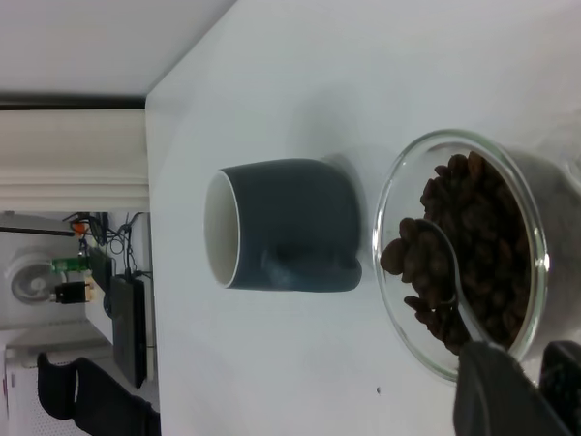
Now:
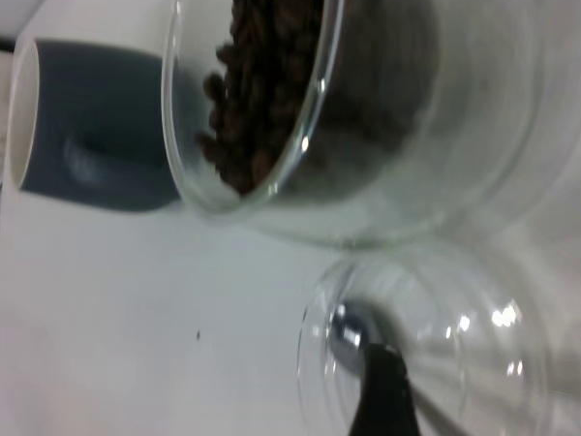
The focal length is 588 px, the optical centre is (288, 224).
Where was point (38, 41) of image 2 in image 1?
[228, 170]
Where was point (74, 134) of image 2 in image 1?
[267, 248]
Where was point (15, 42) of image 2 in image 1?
[144, 100]
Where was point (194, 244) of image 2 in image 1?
[363, 314]
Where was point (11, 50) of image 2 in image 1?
[141, 108]
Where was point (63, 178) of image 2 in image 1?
[261, 281]
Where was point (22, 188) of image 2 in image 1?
[228, 289]
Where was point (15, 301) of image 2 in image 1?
[181, 333]
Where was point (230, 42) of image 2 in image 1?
[422, 222]
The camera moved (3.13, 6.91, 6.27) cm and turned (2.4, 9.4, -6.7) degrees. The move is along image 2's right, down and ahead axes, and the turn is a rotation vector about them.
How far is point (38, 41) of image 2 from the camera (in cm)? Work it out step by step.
In image 1: (228, 170)
Lens distortion: small
With the camera's turn undone = (228, 170) rotated by (-2.4, -9.4, 6.7) degrees = (134, 181)
Disparity in y = 181 - 41 = 140 px
Pixels from centre = 181 - 224 = -43 px
Depth = (focal length * move down - pixels from centre * move ahead) / disparity = (588 * 6.91 - (-43) * 6.27) / 140 = (4063.08 - (-269.61)) / 140 = 4332.69 / 140 = 30.9 cm
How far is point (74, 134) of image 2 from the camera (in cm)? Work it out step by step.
In image 1: (267, 248)
Lens distortion: small
With the camera's turn undone = (267, 248) rotated by (-2.4, -9.4, 6.7) degrees = (165, 265)
Disparity in y = 265 - 134 = 131 px
Pixels from centre = 265 - 224 = 41 px
Depth = (focal length * move down - pixels from centre * move ahead) / disparity = (588 * 6.91 - 41 * 6.27) / 131 = (4063.08 - 257.07) / 131 = 3806.01 / 131 = 29.1 cm
